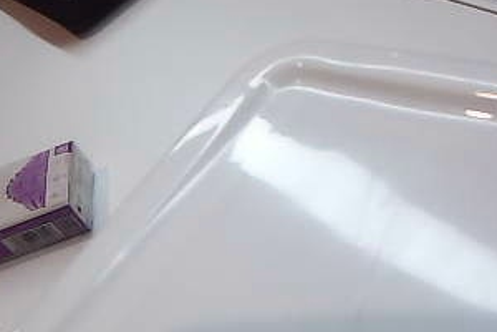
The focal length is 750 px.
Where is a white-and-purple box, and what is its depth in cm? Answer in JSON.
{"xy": [17, 209], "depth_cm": 40.4}
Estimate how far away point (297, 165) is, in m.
0.384
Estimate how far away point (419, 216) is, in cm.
33.5
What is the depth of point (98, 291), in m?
0.384
